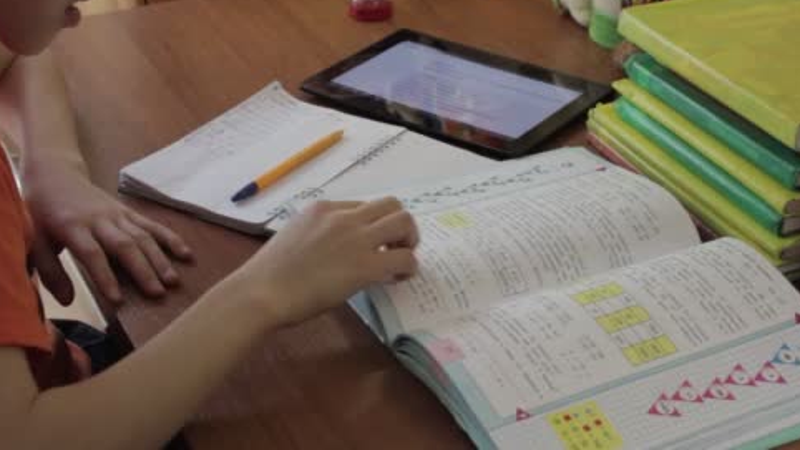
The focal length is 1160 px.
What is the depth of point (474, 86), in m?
1.11
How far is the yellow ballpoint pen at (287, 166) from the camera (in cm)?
98.4
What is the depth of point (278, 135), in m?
1.00
